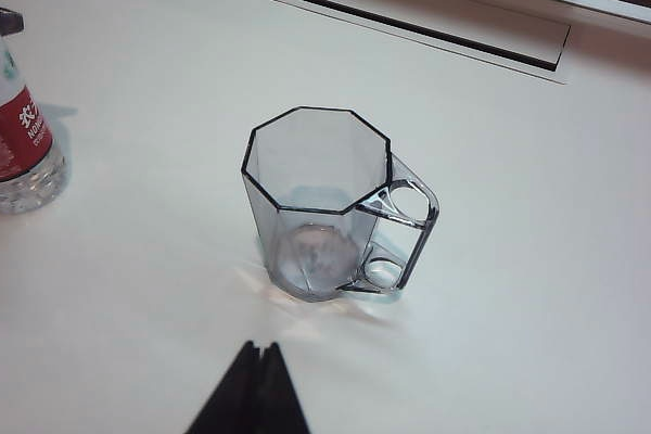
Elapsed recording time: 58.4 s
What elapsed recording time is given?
The elapsed recording time is 58.4 seconds.

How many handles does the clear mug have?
One handle

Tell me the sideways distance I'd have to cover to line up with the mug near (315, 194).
Right: 0.8 cm.

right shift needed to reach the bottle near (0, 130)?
No.

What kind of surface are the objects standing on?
A plain white tabletop

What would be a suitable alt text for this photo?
A clear, faceted mug stands on a white surface near a bottle with a red label, with a black gripper in front.

